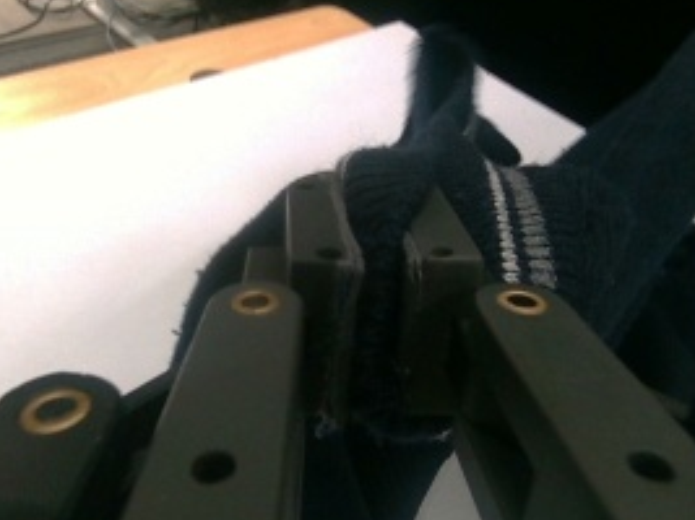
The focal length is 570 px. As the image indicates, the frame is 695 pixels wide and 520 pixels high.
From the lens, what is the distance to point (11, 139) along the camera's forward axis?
366 mm

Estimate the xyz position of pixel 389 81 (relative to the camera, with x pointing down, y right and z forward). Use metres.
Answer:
(-0.170, 0.039, 0.545)

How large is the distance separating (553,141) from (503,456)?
503mm

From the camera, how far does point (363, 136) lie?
46.9 centimetres

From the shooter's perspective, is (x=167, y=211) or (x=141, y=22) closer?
(x=167, y=211)

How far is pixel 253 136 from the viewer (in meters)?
0.432

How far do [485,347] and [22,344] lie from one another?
10.19 inches

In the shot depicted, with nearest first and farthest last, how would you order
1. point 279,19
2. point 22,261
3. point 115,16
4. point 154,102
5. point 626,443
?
point 626,443 < point 22,261 < point 154,102 < point 279,19 < point 115,16

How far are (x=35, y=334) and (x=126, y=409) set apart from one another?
24.0 cm

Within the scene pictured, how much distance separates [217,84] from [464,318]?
1.432ft

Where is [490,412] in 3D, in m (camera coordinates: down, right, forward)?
(0.021, 0.020, 0.079)

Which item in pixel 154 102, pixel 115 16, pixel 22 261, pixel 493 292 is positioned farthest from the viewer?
pixel 115 16

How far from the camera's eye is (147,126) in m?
0.410

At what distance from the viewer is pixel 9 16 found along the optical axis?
1.702 m

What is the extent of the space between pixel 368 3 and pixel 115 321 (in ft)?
4.306

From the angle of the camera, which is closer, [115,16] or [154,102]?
[154,102]

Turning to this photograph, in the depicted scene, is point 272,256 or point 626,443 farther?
point 272,256

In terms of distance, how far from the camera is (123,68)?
1.615 feet

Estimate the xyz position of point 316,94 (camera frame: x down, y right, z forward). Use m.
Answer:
(-0.145, -0.028, 0.498)

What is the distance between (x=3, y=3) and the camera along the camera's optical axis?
1.751 m

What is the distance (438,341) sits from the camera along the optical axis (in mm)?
92

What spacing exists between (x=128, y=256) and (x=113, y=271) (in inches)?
0.58

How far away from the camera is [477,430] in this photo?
0.082 metres
